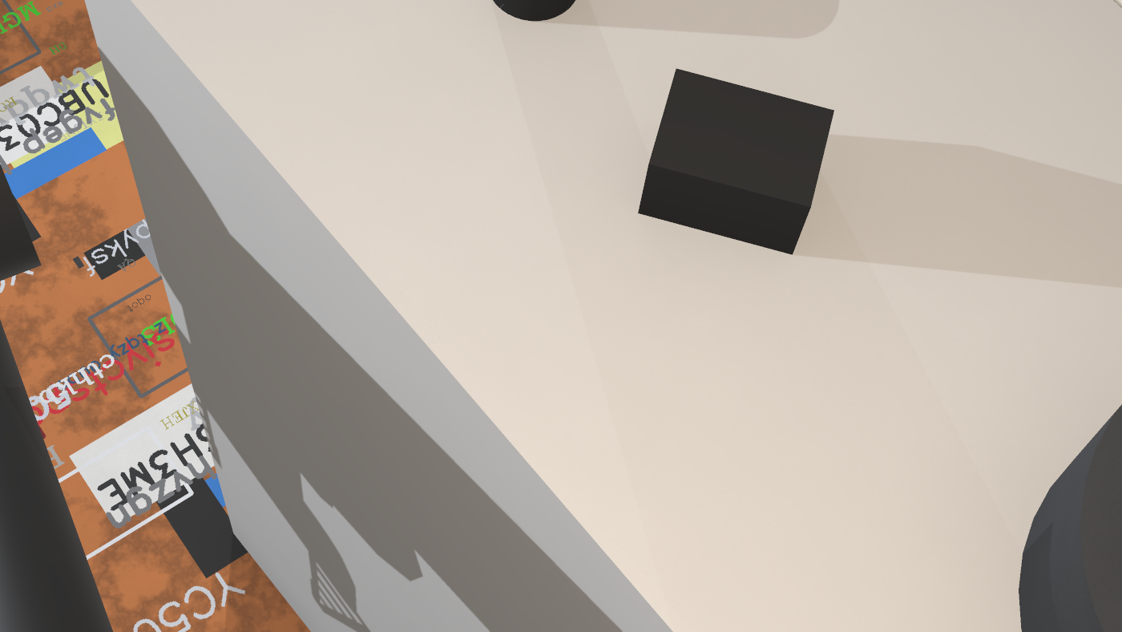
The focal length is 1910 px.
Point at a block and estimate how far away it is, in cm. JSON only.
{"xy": [736, 161], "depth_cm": 47.8}
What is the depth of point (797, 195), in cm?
47.5
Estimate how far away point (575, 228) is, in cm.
49.7
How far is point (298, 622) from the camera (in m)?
0.987
